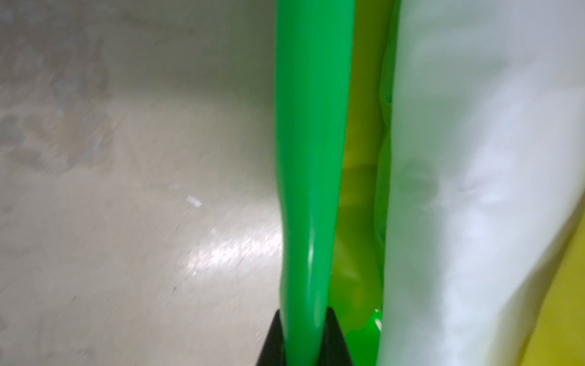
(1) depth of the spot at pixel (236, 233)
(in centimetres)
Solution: Approximately 17.4 centimetres.
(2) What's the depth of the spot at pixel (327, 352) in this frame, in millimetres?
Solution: Depth: 72 millimetres.
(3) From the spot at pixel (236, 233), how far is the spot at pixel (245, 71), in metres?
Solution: Around 0.094 metres, point to point.
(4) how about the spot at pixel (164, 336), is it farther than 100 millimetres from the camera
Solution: yes
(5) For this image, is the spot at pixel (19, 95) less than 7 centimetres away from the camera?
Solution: no
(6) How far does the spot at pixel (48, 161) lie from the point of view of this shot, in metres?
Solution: It's 0.137 metres away.
